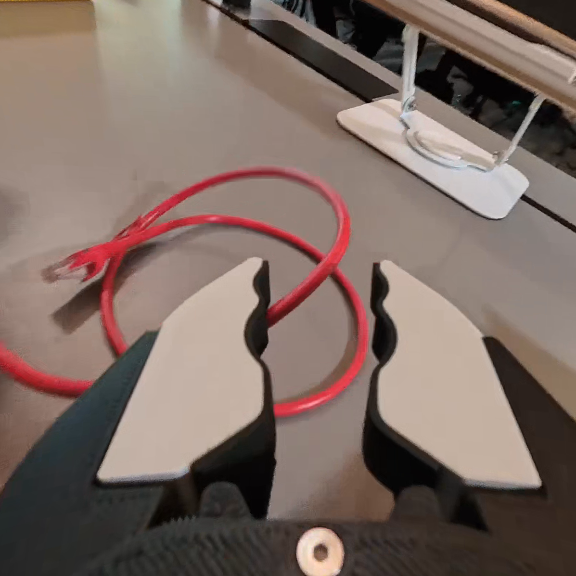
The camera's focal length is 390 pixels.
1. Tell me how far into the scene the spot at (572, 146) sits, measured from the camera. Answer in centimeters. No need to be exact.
303 centimeters
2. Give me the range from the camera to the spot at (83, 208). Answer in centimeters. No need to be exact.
26 centimeters
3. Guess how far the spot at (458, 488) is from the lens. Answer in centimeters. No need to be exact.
6 centimeters
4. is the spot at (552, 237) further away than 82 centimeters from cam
no
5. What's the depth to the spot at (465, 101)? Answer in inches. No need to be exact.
87 inches
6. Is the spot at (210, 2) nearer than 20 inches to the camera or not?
no
